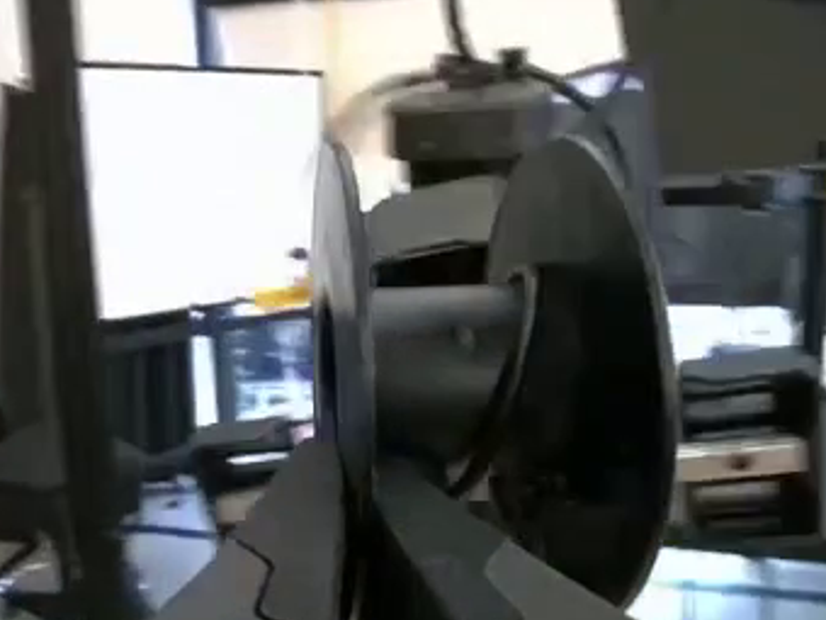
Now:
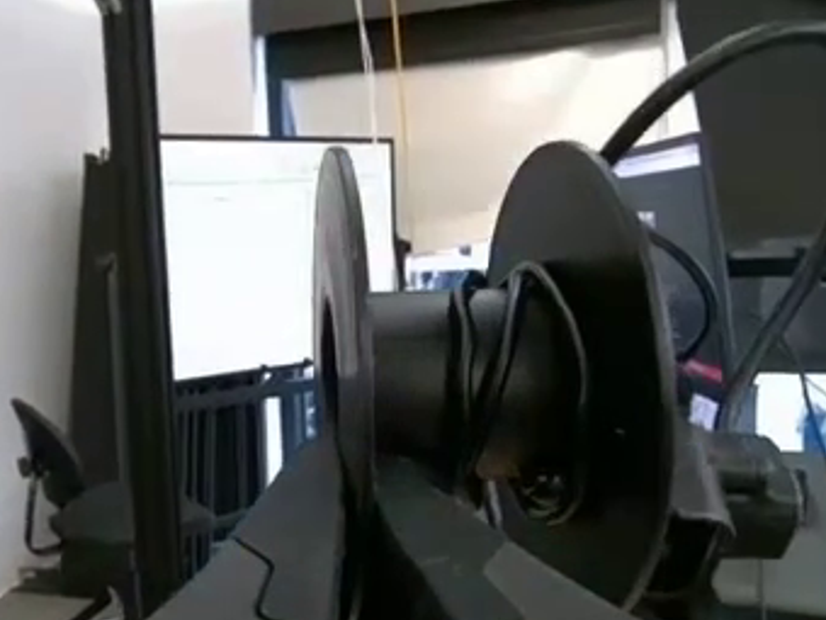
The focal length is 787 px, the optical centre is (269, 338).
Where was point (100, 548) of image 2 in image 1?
[29, 492]
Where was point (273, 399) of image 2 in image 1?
[203, 339]
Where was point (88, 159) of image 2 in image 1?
[3, 88]
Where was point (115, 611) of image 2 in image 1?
[46, 555]
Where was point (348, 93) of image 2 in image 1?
[277, 23]
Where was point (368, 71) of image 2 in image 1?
[297, 0]
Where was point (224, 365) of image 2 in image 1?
[153, 305]
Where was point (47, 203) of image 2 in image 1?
out of view
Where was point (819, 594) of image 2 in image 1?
hidden
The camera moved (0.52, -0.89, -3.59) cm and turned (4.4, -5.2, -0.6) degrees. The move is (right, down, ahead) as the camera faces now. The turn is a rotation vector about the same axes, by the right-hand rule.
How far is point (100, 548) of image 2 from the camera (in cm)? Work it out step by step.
In image 1: (29, 492)
Lens distortion: small
Without the rotation = (29, 492) rotated by (-4.4, 5.2, 0.6) degrees = (100, 549)
Parallax in y = 549 - 548 = 1 px, too small to triangulate
Estimated depth ≈ 210.4 cm
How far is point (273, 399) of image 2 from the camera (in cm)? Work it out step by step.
In image 1: (203, 339)
Lens distortion: small
Without the rotation = (203, 339) rotated by (-4.4, 5.2, 0.6) degrees = (274, 399)
Parallax in x = 274 - 273 = 1 px, too small to triangulate
Estimated depth ≈ 314.5 cm
